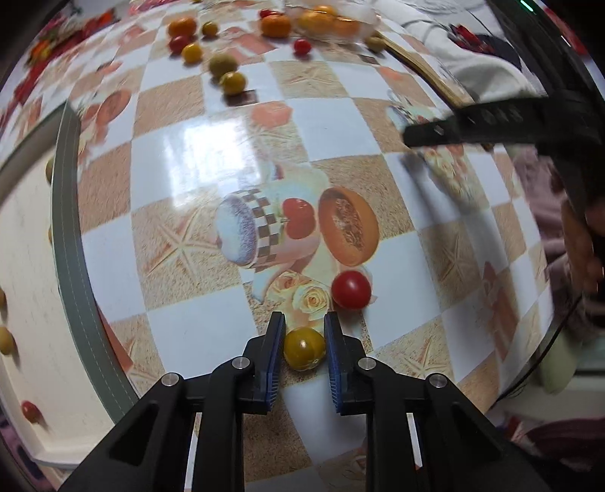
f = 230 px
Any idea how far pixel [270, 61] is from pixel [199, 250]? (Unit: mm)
193 mm
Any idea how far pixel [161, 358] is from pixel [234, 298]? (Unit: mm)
60 mm
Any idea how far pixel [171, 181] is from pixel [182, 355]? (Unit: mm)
108 mm
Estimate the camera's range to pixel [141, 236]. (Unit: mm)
120 mm
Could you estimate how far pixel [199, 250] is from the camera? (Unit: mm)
126 mm
